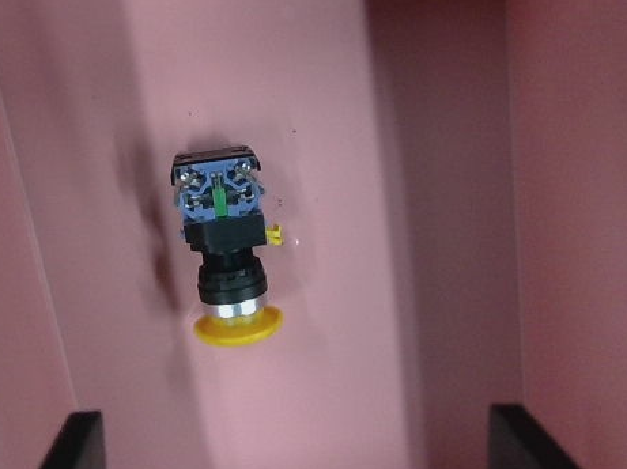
Which way, and how far, should the hand shift sideways to be centered on the button at (225, 249)? I need it in meters. Round it. 0.02 m to the left
How far does the hand need to go straight ahead to be even with the button at (225, 249)? I need it in meters. Round it. 0.09 m
